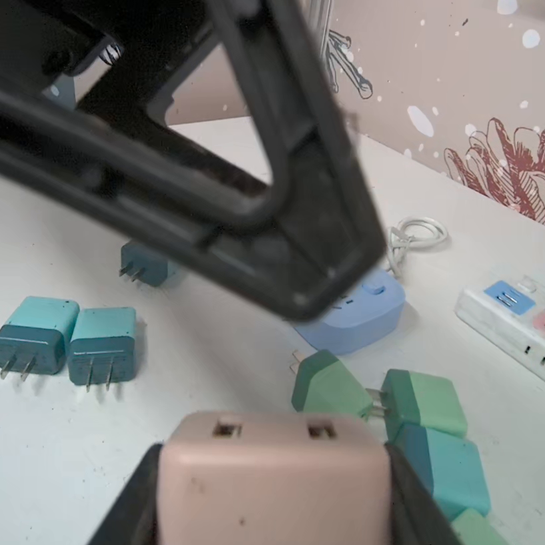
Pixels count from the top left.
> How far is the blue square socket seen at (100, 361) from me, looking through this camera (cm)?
About 29.5 cm.
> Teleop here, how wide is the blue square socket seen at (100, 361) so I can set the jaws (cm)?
I'd estimate 4.1 cm.
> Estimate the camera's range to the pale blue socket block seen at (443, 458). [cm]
Maybe 26.1 cm.
